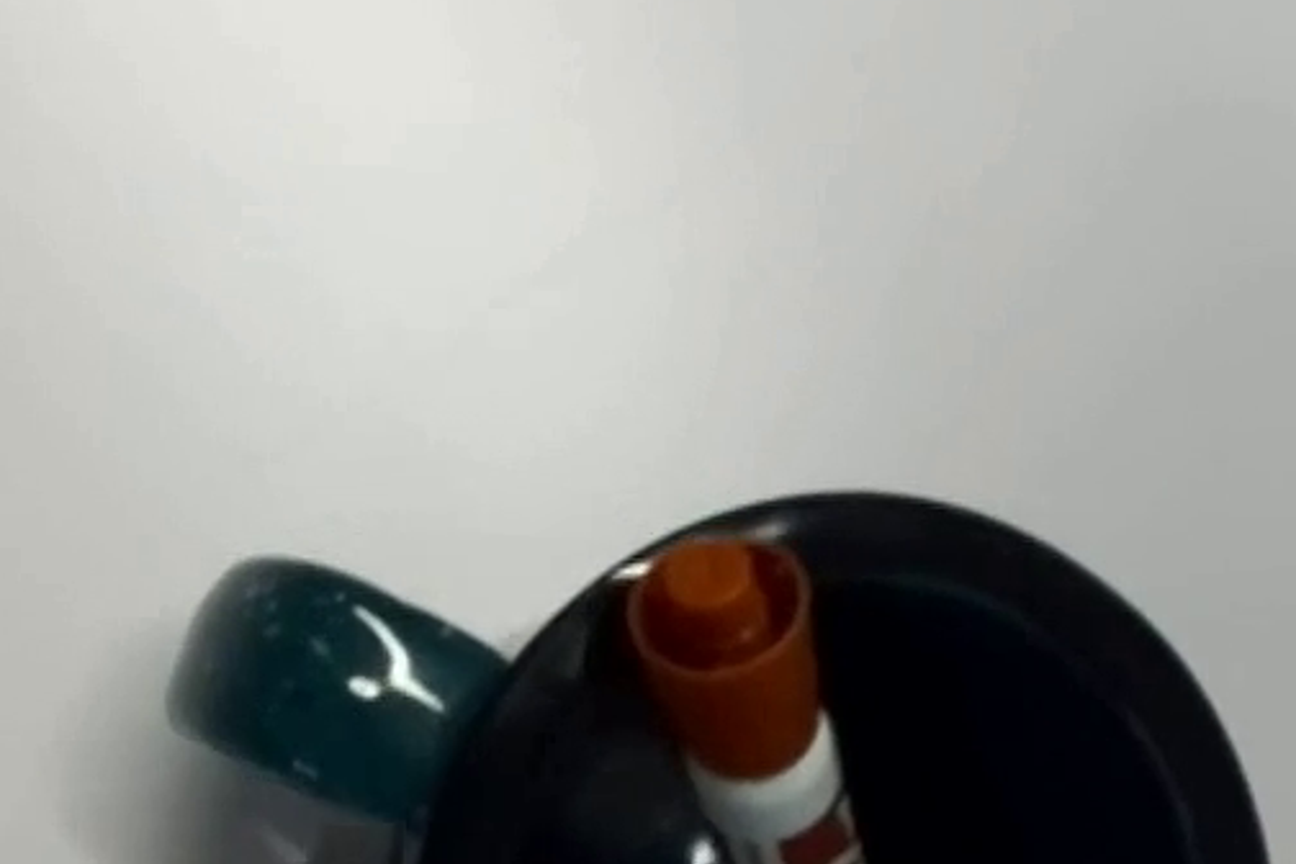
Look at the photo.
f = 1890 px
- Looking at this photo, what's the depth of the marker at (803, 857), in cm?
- 21.8 centimetres
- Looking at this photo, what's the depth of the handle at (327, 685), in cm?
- 21.7 centimetres
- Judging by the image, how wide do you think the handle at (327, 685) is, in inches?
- 1.0 inches
